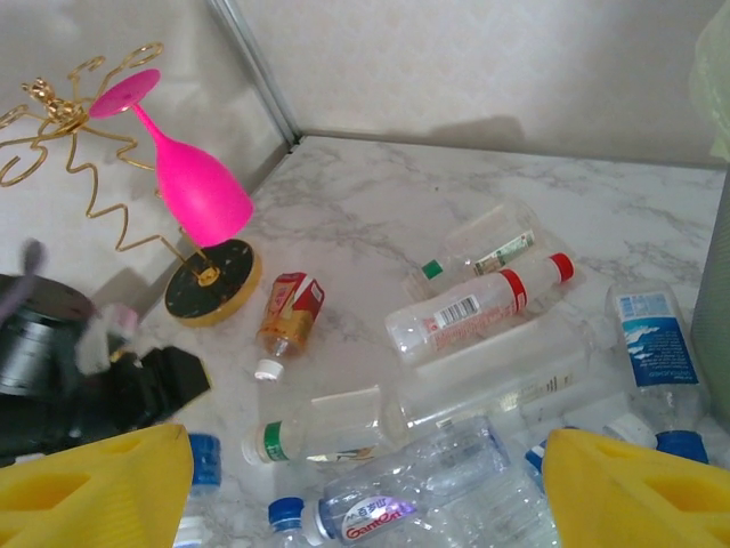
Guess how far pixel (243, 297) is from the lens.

about 63.3 centimetres

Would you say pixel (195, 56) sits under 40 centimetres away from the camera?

no

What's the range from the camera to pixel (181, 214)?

about 47.9 centimetres

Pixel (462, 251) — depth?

about 49.6 centimetres

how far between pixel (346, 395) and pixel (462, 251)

about 20.0 centimetres

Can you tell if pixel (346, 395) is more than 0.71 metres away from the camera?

no

